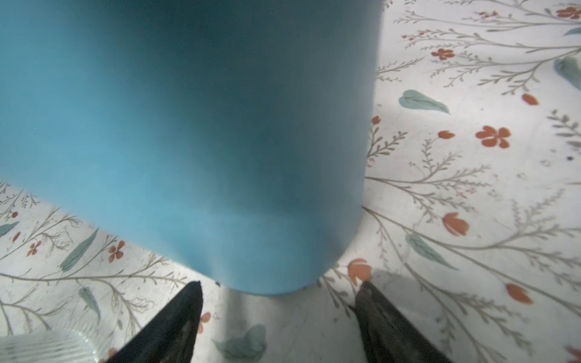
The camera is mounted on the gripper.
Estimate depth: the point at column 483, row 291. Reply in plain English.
That's 8.7 cm.
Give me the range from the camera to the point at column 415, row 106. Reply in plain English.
About 14.4 cm from the camera.
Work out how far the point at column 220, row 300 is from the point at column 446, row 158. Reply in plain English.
15.0 cm or so.
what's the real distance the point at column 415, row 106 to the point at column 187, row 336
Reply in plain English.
Just about 18.1 cm.
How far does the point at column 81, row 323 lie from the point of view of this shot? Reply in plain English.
I'd say 12.4 cm.
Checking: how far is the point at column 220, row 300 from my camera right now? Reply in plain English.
11.2 cm or so.
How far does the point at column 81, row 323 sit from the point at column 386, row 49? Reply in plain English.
Straight line: 29.4 cm.
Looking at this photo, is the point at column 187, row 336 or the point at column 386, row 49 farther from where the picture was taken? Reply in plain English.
Farther: the point at column 386, row 49
